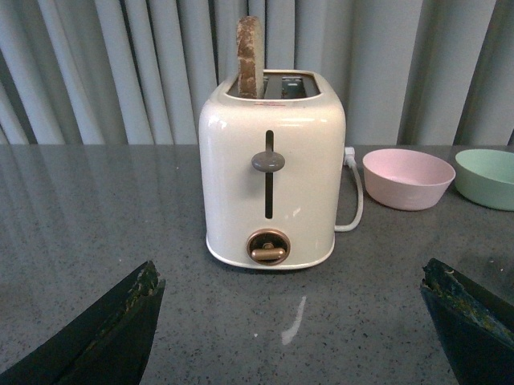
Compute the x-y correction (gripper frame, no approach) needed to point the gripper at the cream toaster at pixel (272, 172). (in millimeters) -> 3 right / 31 down
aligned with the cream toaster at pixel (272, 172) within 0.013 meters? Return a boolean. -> false
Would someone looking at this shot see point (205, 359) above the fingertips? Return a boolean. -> false
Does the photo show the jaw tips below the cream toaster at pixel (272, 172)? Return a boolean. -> true
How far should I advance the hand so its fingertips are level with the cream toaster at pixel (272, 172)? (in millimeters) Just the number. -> 132
